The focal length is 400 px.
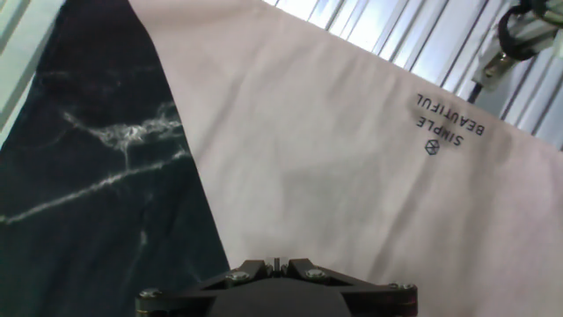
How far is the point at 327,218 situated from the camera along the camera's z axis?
17.34 inches

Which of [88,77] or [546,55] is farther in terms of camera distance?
[546,55]

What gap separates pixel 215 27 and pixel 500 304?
44.3 cm

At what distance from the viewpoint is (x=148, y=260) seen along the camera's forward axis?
1.415 ft

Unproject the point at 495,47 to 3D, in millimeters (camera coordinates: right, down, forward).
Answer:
(230, -116, 435)

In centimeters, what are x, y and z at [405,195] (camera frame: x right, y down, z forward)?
(13.5, 4.5, 44.4)

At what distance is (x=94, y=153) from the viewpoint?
0.429 metres

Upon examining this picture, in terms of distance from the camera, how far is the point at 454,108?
0.448 meters

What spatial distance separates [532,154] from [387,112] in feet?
0.564

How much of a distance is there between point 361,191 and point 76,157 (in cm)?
31.1

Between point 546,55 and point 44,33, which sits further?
point 546,55

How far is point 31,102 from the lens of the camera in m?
0.425

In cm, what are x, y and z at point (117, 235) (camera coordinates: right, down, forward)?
(-18.0, 8.7, 43.0)

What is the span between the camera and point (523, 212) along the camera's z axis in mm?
451

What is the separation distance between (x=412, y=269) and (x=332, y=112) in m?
0.196

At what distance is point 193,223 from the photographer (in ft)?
1.423

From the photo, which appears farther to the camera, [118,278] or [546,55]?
[546,55]

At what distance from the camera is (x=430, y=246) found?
1.461 feet

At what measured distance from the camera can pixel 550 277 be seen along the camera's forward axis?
1.483 feet

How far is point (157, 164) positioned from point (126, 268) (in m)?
0.117

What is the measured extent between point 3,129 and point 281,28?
1.034 feet
